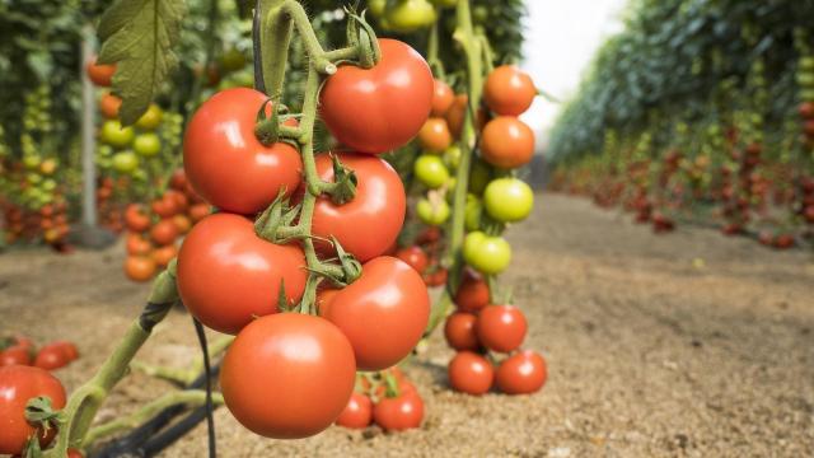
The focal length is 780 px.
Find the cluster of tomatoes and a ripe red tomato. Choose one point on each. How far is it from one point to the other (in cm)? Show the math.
Cluster of tomatoes: at (288, 269), depth ≈ 43.2 cm
Ripe red tomato: at (288, 375), depth ≈ 40.7 cm
Difference across the image ≈ 5.5 cm
Depth difference = 43.2 − 40.7 = 2.5 cm
Straight-line distance = √(difference across the image² + depth difference²) = √(5.5² + 2.5²) = 6.0 cm
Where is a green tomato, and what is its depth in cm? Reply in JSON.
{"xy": [508, 200], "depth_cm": 88.7}
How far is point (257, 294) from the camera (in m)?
0.430
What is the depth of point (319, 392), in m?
0.412
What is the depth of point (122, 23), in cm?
49.8
